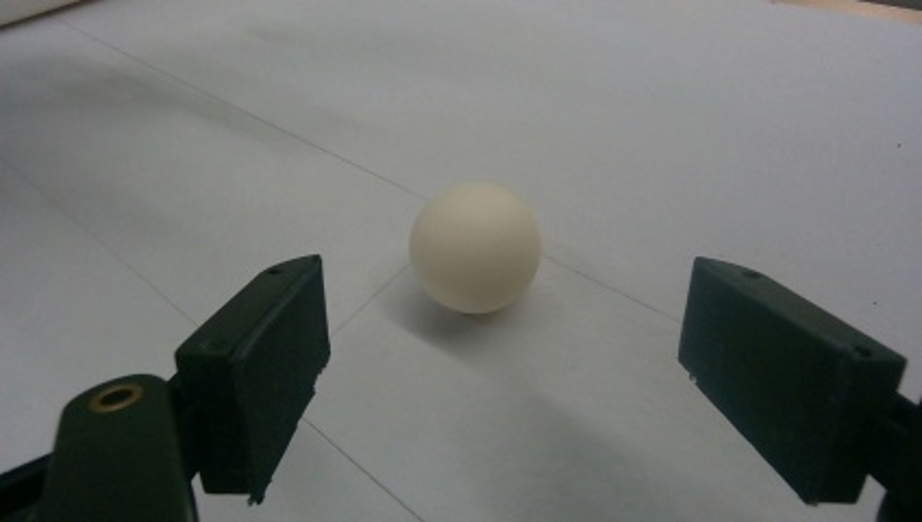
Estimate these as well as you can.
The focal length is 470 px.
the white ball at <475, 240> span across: 3.8 centimetres
